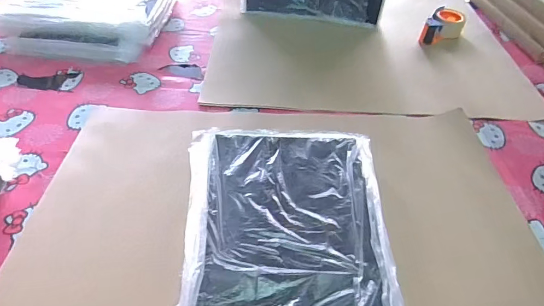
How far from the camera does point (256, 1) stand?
3.510 ft

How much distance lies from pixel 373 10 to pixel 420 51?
179 millimetres

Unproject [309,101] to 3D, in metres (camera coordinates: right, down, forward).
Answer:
(0.082, -0.116, 0.828)

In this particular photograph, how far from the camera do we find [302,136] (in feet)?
2.216

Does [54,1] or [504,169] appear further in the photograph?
[54,1]

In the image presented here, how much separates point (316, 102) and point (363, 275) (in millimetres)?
424

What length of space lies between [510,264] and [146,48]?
87.5 centimetres

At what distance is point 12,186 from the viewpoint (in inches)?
24.71

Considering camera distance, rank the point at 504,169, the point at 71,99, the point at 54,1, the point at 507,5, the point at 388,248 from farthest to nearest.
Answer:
1. the point at 507,5
2. the point at 54,1
3. the point at 71,99
4. the point at 504,169
5. the point at 388,248

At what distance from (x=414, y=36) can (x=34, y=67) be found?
3.315 feet

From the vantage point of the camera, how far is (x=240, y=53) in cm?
93.8

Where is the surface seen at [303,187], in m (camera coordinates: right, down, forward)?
(0.049, 0.054, 0.605)

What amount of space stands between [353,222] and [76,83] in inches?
26.58

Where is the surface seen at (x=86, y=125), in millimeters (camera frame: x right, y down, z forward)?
(-364, -55, 715)

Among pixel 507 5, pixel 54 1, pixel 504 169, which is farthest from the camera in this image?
pixel 507 5

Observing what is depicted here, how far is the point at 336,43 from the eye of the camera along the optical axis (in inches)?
40.11

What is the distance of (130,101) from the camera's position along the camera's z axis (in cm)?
79.4

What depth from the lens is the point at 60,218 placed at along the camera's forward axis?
55.3cm

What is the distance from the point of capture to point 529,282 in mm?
546

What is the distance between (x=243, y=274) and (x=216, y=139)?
0.255 m

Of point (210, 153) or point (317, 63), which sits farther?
point (317, 63)

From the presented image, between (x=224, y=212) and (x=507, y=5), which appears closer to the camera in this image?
(x=224, y=212)

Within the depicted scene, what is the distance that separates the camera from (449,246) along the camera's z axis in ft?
1.989
